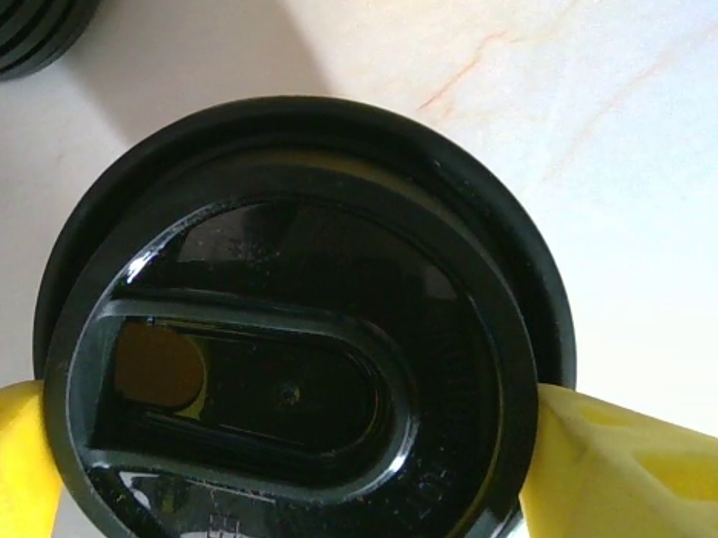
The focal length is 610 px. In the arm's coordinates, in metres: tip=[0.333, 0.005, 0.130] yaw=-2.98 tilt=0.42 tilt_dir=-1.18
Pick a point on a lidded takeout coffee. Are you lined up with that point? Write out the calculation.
Lidded takeout coffee: pixel (299, 371)
Where the gripper would land: (291, 416)
Offset right in the picture ≈ 0.001 m
Offset up in the picture ≈ 0.008 m
Picture right, in the arm's axes = (cos(yaw), sin(yaw)) = (cos(-2.98), sin(-2.98)) = (-0.987, -0.161)
Picture up, in the arm's axes = (-sin(yaw), cos(yaw)) = (0.161, -0.987)
Move = offset right × picture right + offset up × picture up = 0.001 × (-0.987, -0.161) + 0.008 × (0.161, -0.987) = (0.000, -0.008) m
Goal = tip + move = (0.333, 0.005) + (0.000, -0.008) = (0.333, -0.003) m
Distance to move = √(0.000² + (-0.008)²) = 0.008 m
Lined up (within 0.02 m)? 0.008 < 0.02, so yes
